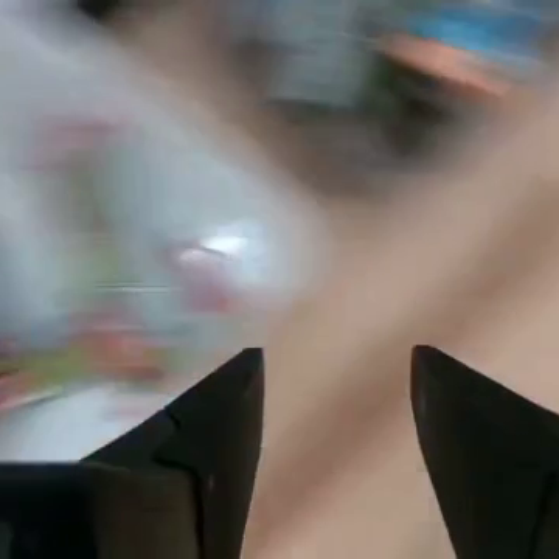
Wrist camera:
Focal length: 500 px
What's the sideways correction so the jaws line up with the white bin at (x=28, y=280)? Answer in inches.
left: 5.2 inches
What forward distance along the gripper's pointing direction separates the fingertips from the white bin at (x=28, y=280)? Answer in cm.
11.7 centimetres
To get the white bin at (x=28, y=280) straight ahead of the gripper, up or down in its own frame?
down
